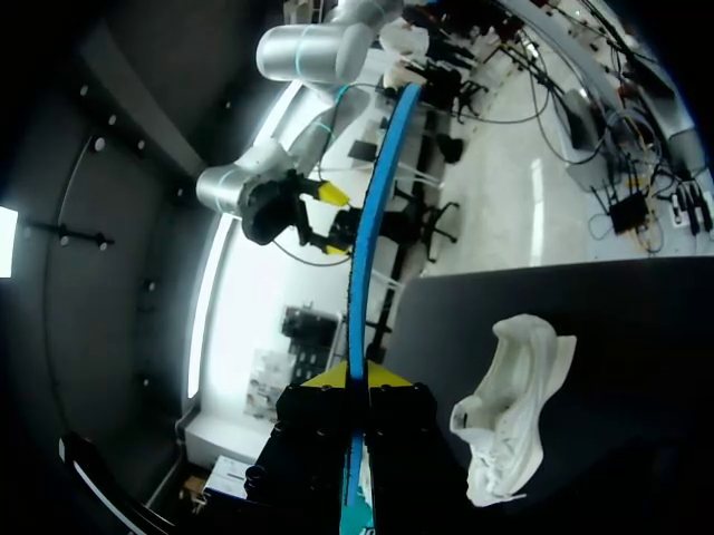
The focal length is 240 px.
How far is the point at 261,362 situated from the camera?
284.5 centimetres

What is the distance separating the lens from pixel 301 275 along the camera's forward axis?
3.033 m

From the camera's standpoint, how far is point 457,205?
2131mm

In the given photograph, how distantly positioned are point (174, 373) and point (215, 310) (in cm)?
129.6

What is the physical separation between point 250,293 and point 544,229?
321.3 cm

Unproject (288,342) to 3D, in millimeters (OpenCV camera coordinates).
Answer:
(-928, 924, 2955)

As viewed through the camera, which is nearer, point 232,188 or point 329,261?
point 232,188

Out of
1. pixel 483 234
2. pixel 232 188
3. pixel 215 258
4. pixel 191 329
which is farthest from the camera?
pixel 215 258

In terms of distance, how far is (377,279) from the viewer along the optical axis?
3.148 metres

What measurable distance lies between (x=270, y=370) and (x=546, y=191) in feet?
11.260

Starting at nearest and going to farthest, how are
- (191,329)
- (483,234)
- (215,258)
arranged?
1. (483,234)
2. (191,329)
3. (215,258)

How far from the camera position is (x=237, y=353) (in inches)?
113.94

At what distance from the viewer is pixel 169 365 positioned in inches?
96.10

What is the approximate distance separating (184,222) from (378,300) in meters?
2.931

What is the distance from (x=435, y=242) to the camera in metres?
2.457

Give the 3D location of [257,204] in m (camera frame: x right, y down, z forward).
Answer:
(-0.152, -0.104, 0.321)

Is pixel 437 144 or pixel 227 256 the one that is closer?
pixel 437 144

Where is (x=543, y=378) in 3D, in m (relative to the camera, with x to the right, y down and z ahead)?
(0.212, 0.120, 0.186)

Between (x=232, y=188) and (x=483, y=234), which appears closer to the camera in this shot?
(x=232, y=188)

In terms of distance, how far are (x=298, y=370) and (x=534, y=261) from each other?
2.667 metres

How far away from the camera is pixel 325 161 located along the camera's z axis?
3.185 meters

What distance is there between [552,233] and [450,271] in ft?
3.677

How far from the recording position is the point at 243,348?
9.531ft
